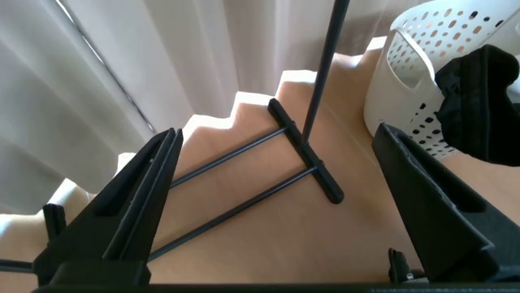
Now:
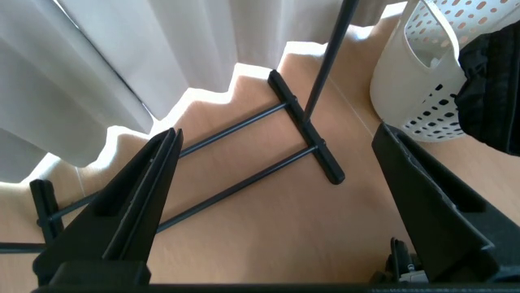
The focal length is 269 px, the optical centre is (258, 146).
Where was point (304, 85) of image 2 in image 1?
[301, 110]
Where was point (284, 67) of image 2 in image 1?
[282, 95]
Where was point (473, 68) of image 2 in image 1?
[449, 87]
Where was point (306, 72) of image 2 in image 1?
[303, 99]
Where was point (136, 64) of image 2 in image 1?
[147, 93]
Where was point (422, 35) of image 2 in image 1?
[407, 63]
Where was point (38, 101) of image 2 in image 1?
[59, 127]
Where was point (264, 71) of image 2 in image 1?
[263, 98]
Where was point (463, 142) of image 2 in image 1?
[458, 161]
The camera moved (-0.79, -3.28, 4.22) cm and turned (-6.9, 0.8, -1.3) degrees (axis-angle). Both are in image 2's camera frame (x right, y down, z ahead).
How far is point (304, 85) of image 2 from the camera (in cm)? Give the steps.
In image 1: (301, 110)
Lens distortion: small
With the camera's turn undone = (301, 110) rotated by (6.9, -0.8, 1.3) degrees = (299, 77)
Shift in y = 77 − 85 = -8 px, too small to triangulate
Depth ≈ 87.8 cm
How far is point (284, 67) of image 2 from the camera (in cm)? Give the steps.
In image 1: (282, 95)
Lens distortion: small
With the camera's turn undone = (282, 95) rotated by (6.9, -0.8, 1.3) degrees = (280, 61)
Shift in y = 61 − 67 = -6 px, too small to triangulate
Depth ≈ 90.3 cm
